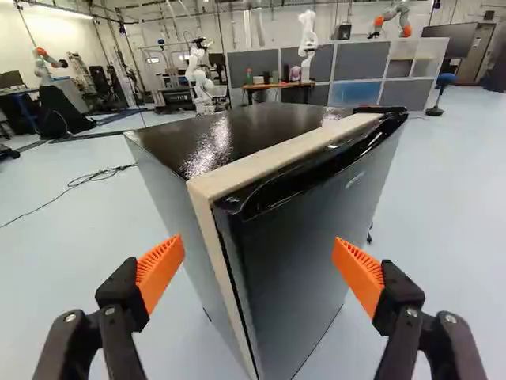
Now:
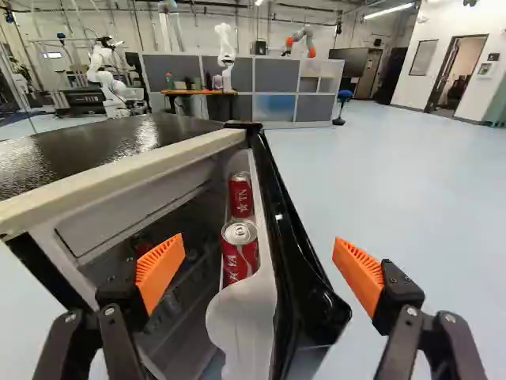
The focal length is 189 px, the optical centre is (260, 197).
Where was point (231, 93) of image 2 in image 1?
[308, 84]
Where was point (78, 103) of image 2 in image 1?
[172, 101]
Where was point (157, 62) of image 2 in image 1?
[240, 59]
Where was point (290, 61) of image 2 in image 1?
[379, 43]
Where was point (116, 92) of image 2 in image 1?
[205, 89]
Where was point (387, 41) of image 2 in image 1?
[502, 13]
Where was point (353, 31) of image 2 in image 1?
[455, 4]
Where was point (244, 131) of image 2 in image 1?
[383, 116]
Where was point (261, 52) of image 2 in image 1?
[345, 37]
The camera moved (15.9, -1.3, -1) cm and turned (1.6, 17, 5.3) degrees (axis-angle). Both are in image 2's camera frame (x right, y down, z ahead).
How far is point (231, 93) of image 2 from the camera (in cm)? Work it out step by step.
In image 1: (308, 84)
Lens distortion: small
Without the rotation = (308, 84) rotated by (-1.6, -17, -5.3) degrees = (241, 92)
Shift in x = 241 - 231 = 10 px
Pixels from centre = 241 - 260 = -19 px
Depth = (focal length * move right - pixels from centre * move ahead) / shift = (189 * 15.9 - (-19) * (-1)) / 10 = (3005.1 - 19) / 10 = 2986.1 / 10 = 298.6 cm
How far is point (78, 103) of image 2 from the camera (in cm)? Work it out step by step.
In image 1: (172, 101)
Lens distortion: small
Without the rotation = (172, 101) rotated by (-1.6, -17, -5.3) degrees = (81, 100)
Shift in x = 81 - 78 = 3 px, too small to triangulate
Estimated depth: about 447.9 cm
